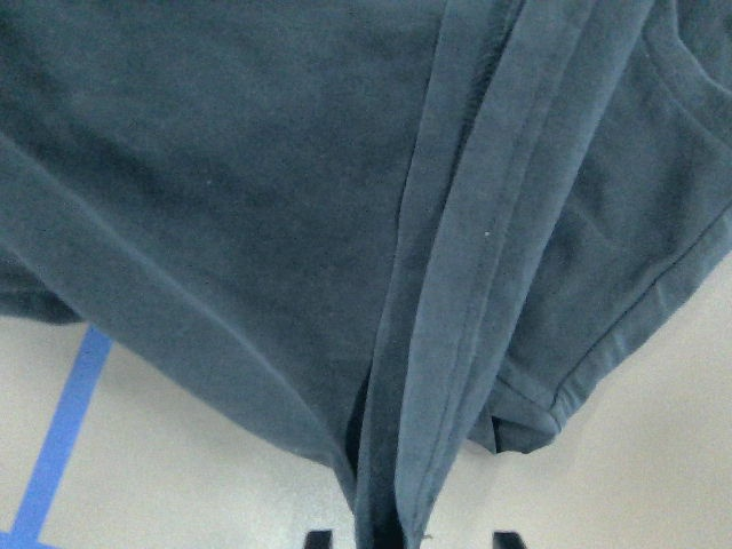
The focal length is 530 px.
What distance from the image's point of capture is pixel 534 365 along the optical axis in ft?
0.643

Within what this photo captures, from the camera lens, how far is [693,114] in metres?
0.195

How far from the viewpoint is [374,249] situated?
18.5cm

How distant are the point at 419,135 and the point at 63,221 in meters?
0.114

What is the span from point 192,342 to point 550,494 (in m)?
0.151

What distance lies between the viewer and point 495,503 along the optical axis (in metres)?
0.208

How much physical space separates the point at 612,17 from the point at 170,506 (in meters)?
0.232

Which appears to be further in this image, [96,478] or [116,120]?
[96,478]

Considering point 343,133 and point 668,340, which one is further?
point 668,340

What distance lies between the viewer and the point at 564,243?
0.644ft

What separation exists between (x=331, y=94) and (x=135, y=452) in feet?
0.474

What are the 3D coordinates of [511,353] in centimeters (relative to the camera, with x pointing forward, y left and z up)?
(19.5, -5.3, -3.0)

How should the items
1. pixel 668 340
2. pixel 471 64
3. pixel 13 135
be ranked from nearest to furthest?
pixel 13 135 → pixel 471 64 → pixel 668 340

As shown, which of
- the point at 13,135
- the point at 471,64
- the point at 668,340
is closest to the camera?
the point at 13,135

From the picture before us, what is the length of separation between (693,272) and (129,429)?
0.217 m

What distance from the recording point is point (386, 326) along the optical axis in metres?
0.181

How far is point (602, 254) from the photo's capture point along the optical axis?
19.8 cm

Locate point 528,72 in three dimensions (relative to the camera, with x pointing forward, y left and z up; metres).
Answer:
(0.173, -0.053, 0.066)

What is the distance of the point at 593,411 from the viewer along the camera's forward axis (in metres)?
0.209

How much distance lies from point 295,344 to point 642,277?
132 millimetres

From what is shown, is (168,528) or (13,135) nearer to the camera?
(13,135)

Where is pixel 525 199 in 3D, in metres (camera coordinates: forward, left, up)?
(0.174, -0.052, 0.024)

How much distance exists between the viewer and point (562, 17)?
0.175 metres
